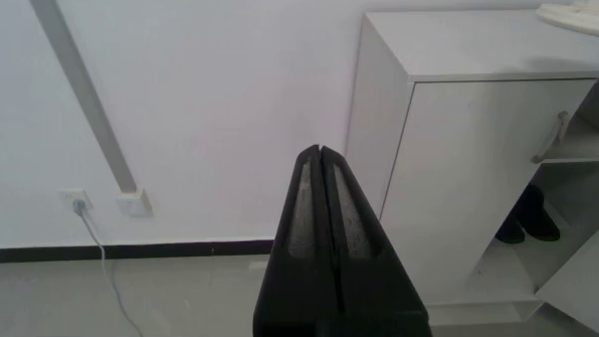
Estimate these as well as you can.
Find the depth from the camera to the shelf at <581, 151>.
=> The camera is separated from the shelf at <581, 151> by 25.7 inches.
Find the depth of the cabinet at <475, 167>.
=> The camera is separated from the cabinet at <475, 167> by 20.9 inches.
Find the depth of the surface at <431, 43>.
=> The camera is separated from the surface at <431, 43> by 19.4 inches.
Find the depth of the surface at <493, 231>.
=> The camera is separated from the surface at <493, 231> by 26.3 inches.
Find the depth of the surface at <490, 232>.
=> The camera is separated from the surface at <490, 232> by 26.4 inches.
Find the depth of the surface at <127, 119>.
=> The camera is separated from the surface at <127, 119> by 29.8 inches.
